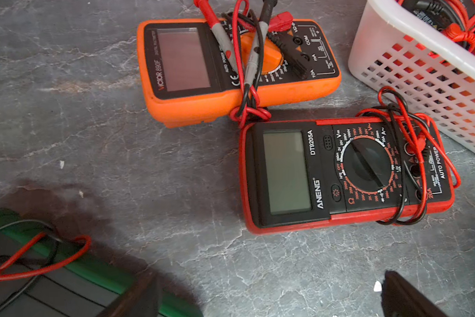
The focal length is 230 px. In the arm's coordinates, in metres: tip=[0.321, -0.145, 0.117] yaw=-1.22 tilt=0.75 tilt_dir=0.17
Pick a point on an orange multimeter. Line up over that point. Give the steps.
Orange multimeter: pixel (182, 60)
Where the gripper would land: (247, 252)
Gap right in the image: about -0.059 m
Gap up in the image: about 0.136 m
Image right, in the arm's axes = (cos(yaw), sin(yaw)) = (cos(-1.22), sin(-1.22)) = (0.344, -0.939)
Image up, in the arm's axes = (-sin(yaw), cos(yaw)) = (0.939, 0.344)
Move = gap right * image right + gap up * image up = -0.059 * (0.344, -0.939) + 0.136 * (0.939, 0.344) = (0.107, 0.102) m
Goal = tip + move = (0.321, -0.145) + (0.107, 0.102) = (0.428, -0.043) m
Distance to move = sqrt(0.107^2 + 0.102^2) = 0.148 m
Lined up before moving (within 0.02 m)? 0.148 >= 0.02, so no
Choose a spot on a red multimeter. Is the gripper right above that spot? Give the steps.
Red multimeter: pixel (343, 175)
Where the gripper would land: (247, 252)
Gap right in the image: about 0.076 m
Gap up in the image: about 0.059 m
Image right, in the arm's axes = (cos(yaw), sin(yaw)) = (cos(-1.22), sin(-1.22)) = (0.344, -0.939)
Image up, in the arm's axes = (-sin(yaw), cos(yaw)) = (0.939, 0.344)
Move = gap right * image right + gap up * image up = 0.076 * (0.344, -0.939) + 0.059 * (0.939, 0.344) = (0.082, -0.051) m
Goal = tip + move = (0.321, -0.145) + (0.082, -0.051) = (0.403, -0.196) m
Distance to move = sqrt(0.082^2 + (-0.051)^2) = 0.097 m
Lined up (within 0.02 m)? 0.097 >= 0.02, so no
